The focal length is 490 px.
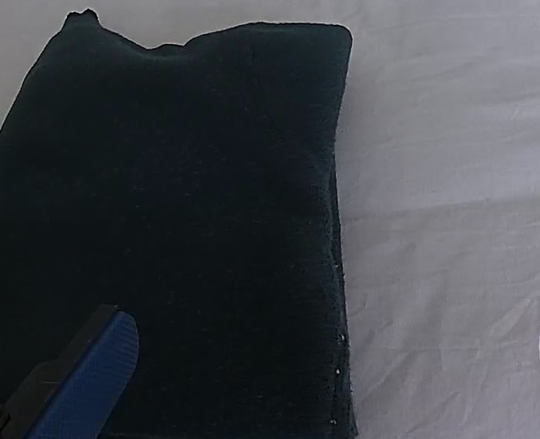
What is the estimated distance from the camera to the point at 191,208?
0.255 meters

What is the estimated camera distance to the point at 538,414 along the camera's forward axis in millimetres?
186

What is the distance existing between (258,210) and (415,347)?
0.103 metres

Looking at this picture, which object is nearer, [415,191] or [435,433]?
[435,433]

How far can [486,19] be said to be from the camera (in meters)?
0.344

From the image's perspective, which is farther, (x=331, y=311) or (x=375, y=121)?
(x=375, y=121)

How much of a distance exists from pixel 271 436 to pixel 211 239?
0.100m

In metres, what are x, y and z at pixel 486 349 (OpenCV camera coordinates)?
(0.100, 0.063, 0.210)

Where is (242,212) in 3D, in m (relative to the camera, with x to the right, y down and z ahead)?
(-0.014, -0.003, 0.250)

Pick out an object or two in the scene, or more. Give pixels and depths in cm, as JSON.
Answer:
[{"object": "sweater", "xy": [177, 229], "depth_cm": 25.0}]

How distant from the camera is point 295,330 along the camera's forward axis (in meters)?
0.214

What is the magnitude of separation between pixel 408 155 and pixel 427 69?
0.276 ft

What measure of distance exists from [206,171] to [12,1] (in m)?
0.502

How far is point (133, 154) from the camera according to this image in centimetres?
28.2

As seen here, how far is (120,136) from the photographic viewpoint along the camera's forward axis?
291mm

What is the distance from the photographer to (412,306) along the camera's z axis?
231 mm

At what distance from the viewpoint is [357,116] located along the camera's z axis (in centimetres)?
31.0

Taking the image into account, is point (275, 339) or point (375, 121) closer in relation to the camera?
point (275, 339)
